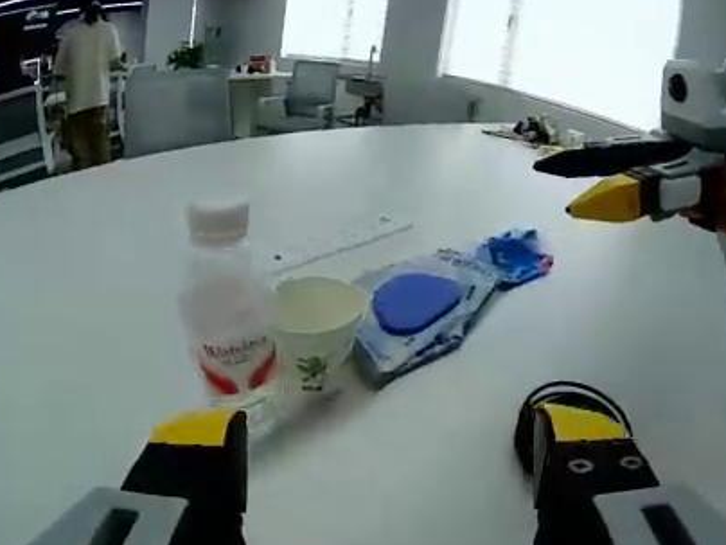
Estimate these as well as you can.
Query: Say the depth of the spot at pixel x=274, y=53. (in feet) Digits only.
Result: 13.4
Query: Need depth of the spot at pixel x=362, y=40 from the camera. (in feet) Digits only.
Result: 10.2
Query: Looking at this photo, what's the depth of the spot at pixel x=676, y=13 (feet)? Digits only.
Result: 4.0
Query: From the camera, how far is the spot at pixel x=220, y=26 (feet)? Digits only.
Result: 15.7
Query: Distance of the spot at pixel x=336, y=38 from the lens (feet)? Digits only.
Result: 10.9
Query: Depth of the spot at pixel x=444, y=121 from the viewer (feet)? Digits only.
Result: 9.0
